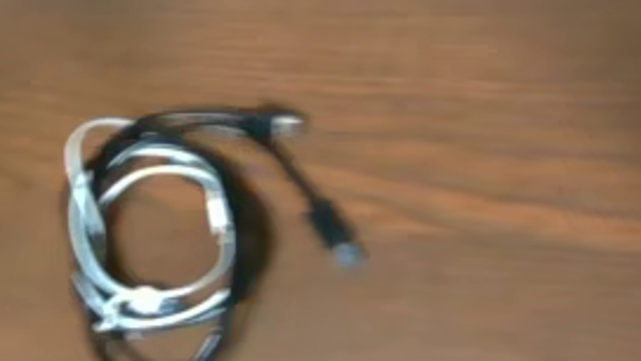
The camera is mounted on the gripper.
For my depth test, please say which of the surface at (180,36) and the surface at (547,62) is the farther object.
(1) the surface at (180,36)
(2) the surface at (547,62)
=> 1
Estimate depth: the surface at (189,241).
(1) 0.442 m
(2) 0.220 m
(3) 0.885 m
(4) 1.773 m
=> 1
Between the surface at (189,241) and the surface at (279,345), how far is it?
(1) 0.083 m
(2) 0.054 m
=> 1
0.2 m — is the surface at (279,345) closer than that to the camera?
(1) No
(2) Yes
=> 1
